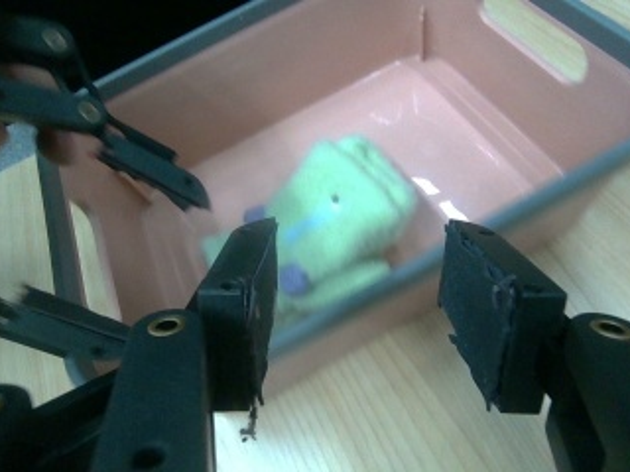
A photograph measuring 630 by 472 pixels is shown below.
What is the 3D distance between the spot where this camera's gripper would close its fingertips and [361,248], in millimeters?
93

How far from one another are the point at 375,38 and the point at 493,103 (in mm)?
92

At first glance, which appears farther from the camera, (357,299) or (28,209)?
(28,209)

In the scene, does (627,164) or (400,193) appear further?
(400,193)

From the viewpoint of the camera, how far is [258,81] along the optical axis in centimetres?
28.4

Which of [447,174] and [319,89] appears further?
[319,89]

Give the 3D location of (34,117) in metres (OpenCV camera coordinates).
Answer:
(-0.088, -0.038, 0.135)

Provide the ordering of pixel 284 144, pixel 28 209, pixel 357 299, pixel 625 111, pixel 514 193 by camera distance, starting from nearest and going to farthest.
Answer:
pixel 357 299 < pixel 625 111 < pixel 514 193 < pixel 284 144 < pixel 28 209

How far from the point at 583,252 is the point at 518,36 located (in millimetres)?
136

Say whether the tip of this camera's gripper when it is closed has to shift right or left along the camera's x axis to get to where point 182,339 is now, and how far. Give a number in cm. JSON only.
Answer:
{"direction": "left", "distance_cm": 3.0}

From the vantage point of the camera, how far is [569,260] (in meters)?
0.228

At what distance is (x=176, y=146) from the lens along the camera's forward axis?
0.967ft

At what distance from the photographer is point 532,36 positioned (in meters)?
0.253

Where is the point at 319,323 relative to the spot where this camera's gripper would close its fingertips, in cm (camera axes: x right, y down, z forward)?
(-0.8, 2.5, 4.0)

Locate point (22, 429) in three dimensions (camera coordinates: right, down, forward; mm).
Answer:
(-38, 25, 55)

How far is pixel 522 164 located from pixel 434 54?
0.111m

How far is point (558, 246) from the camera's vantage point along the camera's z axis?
0.764ft

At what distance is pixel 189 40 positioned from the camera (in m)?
0.250

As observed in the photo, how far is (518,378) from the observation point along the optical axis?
2.99 inches

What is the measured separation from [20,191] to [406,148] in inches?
12.17

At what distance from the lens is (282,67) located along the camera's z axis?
284mm

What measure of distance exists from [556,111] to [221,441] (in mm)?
253

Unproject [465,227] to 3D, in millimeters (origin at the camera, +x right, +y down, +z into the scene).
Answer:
(35, -2, 98)

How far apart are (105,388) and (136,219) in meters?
0.246

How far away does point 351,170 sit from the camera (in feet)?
0.709

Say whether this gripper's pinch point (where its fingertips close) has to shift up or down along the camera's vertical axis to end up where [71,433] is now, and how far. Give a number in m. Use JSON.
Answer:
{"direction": "down", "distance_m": 0.022}

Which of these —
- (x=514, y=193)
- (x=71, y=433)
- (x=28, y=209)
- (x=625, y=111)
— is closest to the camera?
(x=71, y=433)
